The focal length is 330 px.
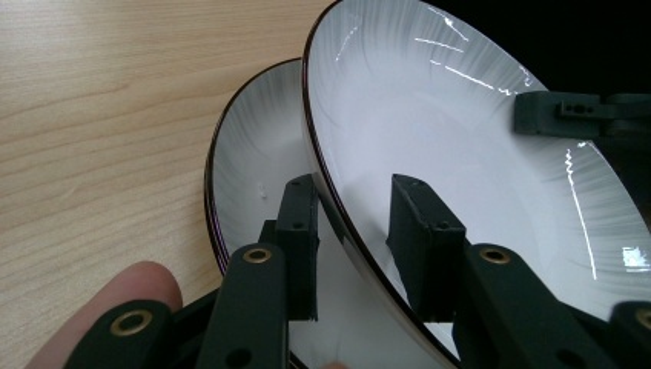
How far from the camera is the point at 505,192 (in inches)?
6.86

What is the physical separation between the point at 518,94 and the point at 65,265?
0.777 feet

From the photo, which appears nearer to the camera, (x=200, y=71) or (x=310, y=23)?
(x=200, y=71)

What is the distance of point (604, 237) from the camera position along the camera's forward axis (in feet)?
0.554

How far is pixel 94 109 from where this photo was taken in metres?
0.154

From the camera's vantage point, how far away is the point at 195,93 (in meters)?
0.185

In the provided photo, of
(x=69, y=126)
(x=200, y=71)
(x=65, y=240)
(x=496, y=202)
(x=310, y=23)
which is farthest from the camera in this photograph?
(x=310, y=23)

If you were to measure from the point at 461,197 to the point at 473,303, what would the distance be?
105mm

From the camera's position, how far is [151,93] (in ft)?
0.564

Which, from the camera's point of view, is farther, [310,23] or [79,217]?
[310,23]

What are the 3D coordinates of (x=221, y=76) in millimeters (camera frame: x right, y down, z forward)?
(-63, -65, 200)

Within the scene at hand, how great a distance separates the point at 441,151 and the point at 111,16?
19.8cm

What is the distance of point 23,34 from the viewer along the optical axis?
6.23 inches

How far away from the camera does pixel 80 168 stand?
0.138m

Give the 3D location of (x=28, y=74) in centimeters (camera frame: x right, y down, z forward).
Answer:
(-13.4, -5.0, 14.9)

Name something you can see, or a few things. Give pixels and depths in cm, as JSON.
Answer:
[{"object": "top plate", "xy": [461, 139], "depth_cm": 18.0}]

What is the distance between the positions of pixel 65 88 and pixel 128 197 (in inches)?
2.51

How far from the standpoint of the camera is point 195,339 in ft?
0.203
